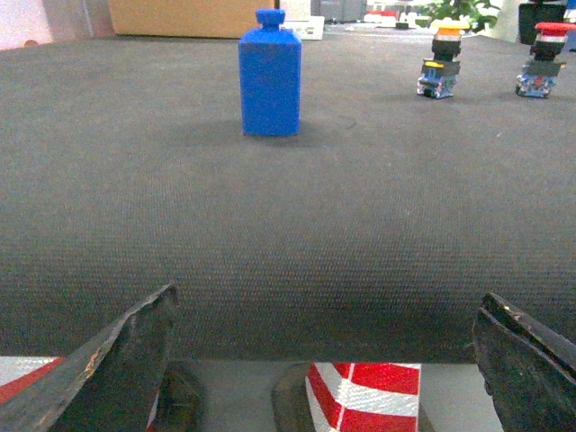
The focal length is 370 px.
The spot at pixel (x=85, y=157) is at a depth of 10.0 in.
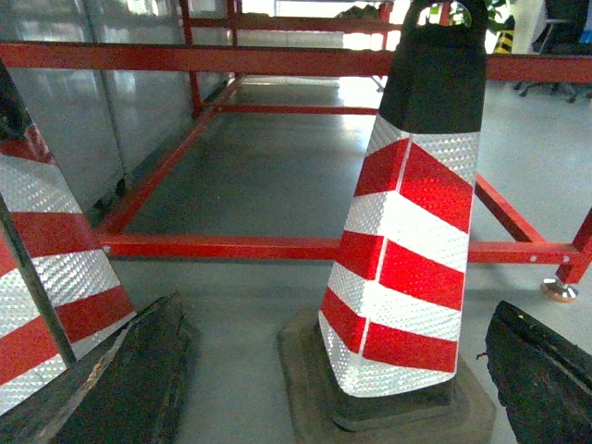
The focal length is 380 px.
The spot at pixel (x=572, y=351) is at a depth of 2.9 in.
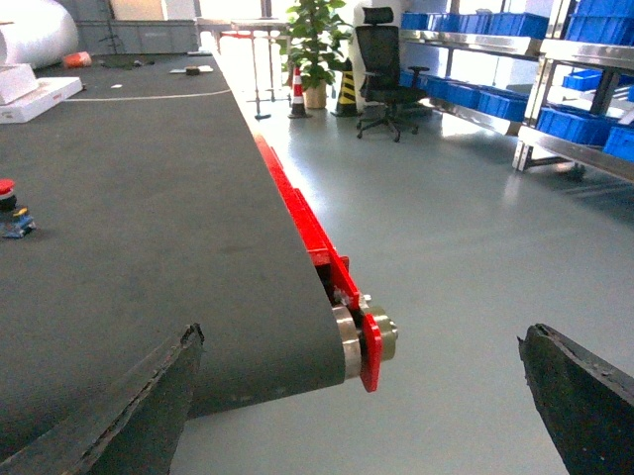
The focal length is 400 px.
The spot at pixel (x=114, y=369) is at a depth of 14.9 in.
